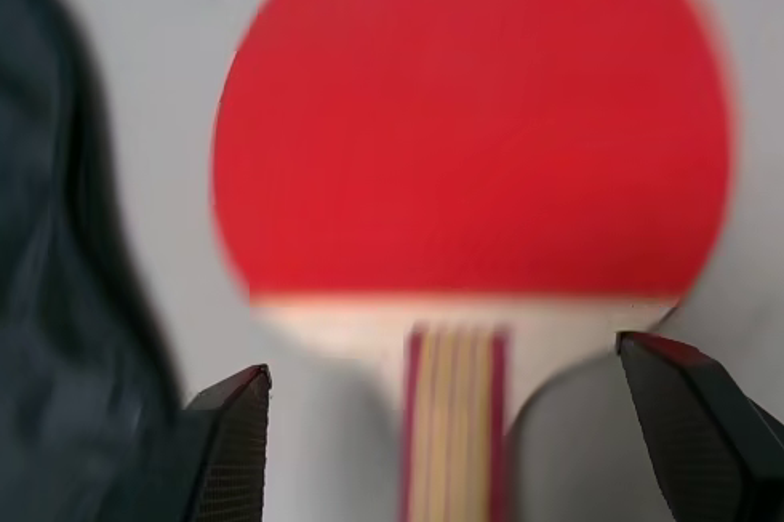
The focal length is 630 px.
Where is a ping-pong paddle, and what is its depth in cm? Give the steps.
Position in the image: (474, 144)
Edges: (240, 274), (696, 274)
Apparent size = 696 - 240 = 456 px
Real size ≈ 13.2 cm
Distance = focal length · real size / apparent size = 630 · 13.2 / 456 = 18.2 cm
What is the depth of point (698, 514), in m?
0.10
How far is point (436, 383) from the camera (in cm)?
17.3
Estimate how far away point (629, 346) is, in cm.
13.0
